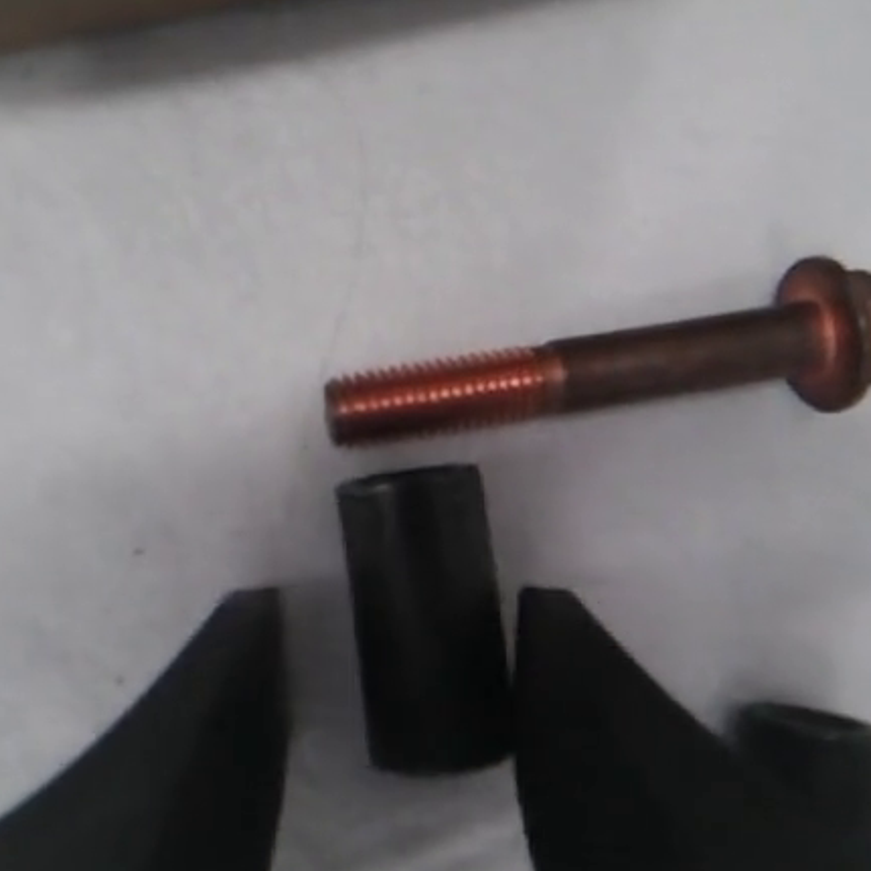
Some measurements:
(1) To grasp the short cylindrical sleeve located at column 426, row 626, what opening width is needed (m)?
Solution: I'd put it at 0.018m.
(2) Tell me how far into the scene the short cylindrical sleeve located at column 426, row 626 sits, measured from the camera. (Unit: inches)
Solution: It's roughly 4.6in from the lens.
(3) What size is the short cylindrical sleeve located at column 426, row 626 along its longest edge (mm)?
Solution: 35mm.
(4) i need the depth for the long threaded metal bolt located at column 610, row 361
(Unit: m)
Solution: Somewhere near 0.131m.
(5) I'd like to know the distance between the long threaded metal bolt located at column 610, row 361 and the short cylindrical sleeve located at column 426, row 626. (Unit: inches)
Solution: About 1.7in apart.
